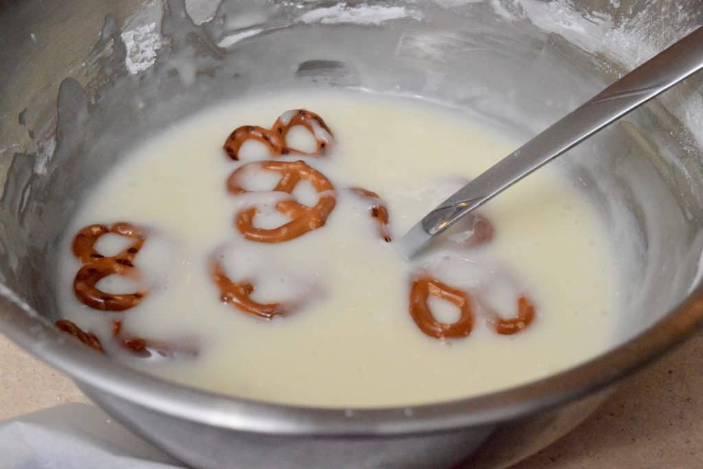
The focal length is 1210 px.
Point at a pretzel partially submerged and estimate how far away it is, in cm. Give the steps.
Pixel: (465, 311)
Endpoints: (409, 303), (531, 322)
Size in pixels = sqrt((531 - 409)^2 + (322 - 303)^2) = 123 px
Real size ≈ 4.4 cm
Depth = focal length * real size / size in pixels = 1210 * 4.4 / 123 = 43.3 cm
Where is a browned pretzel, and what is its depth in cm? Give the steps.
Pixel: (281, 134)
Endpoints: (224, 143), (328, 127)
Size in pixels = sqrt((328 - 224)^2 + (143 - 127)^2) = 105 px
Real size ≈ 4.3 cm
Depth = focal length * real size / size in pixels = 1210 * 4.3 / 105 = 49.6 cm
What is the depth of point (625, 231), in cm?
47.6
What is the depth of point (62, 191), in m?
0.466
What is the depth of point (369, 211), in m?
0.463
